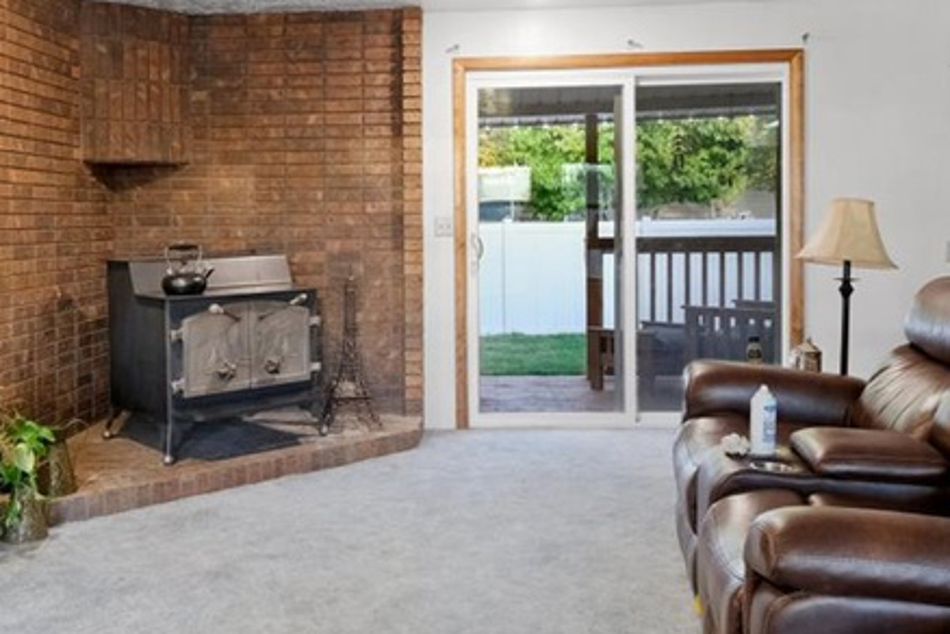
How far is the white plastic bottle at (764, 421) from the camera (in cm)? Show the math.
Opposite edges: (764, 384), (763, 458)
True size: about 21.0 cm
Apparent size = sqrt((764 - 763)^2 + (458 - 384)^2) = 74 px
Focal length: about 970 px
Depth = focal length * true size / apparent size = 970 * 21.0 / 74 = 275.3 cm
